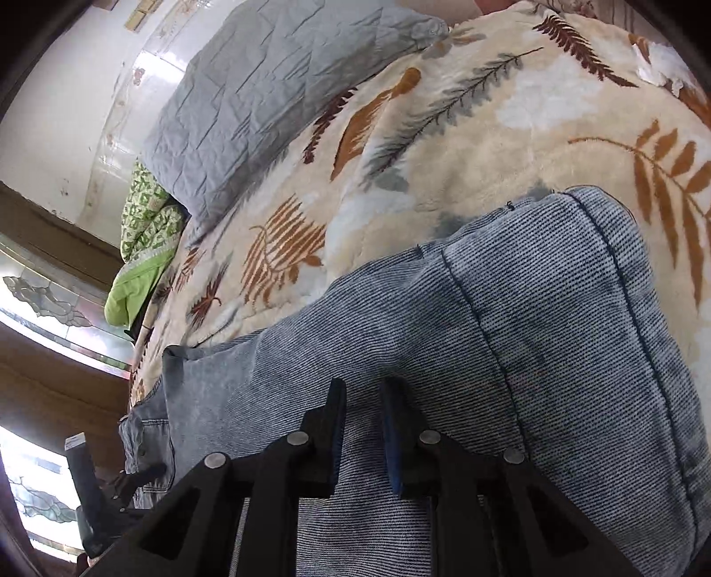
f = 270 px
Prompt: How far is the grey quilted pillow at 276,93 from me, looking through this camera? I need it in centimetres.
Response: 30.7 centimetres.

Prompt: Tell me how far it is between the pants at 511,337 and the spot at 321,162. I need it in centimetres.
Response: 28.4 centimetres.

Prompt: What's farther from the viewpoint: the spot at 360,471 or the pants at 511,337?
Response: The spot at 360,471.

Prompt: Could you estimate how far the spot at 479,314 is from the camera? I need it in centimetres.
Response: 8.4 centimetres.

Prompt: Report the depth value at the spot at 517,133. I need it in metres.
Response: 0.126 metres.

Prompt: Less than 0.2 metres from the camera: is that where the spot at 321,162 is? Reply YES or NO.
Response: NO.

